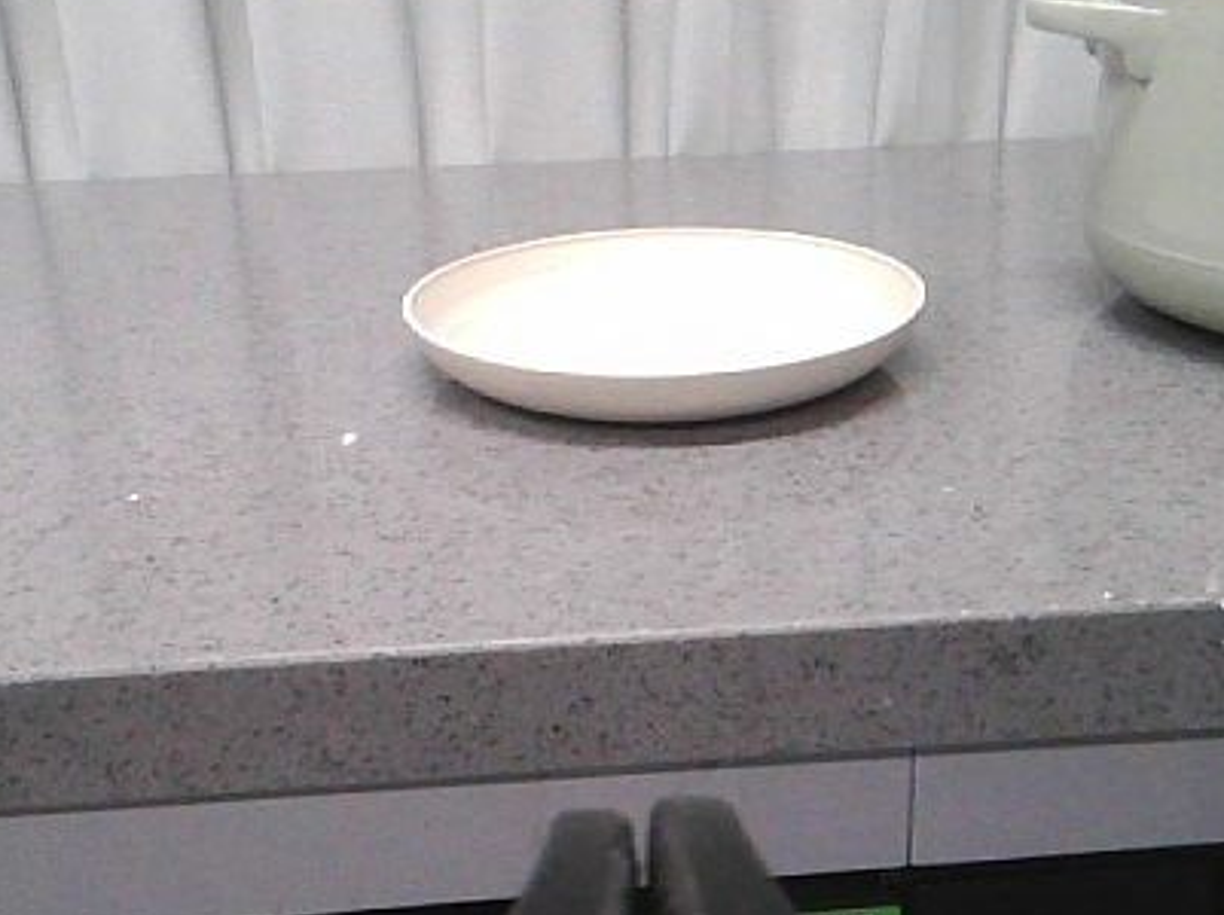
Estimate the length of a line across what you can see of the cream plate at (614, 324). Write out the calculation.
Physical span ≈ 18.7 cm
Opposite edges: (410, 324), (911, 324)
Apparent span = 911 - 410 = 501 px
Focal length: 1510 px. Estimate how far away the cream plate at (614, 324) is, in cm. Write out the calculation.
Depth = focal length * physical span / apparent span = 1510 * 18.7 / 501 = 56.4 cm
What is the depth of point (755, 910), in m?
0.098
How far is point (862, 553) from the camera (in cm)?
42.6
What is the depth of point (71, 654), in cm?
39.0
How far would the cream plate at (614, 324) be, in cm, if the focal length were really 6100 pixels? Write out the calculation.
Depth = focal length * physical span / apparent span = 6100 * 18.7 / 501 = 227.7 cm
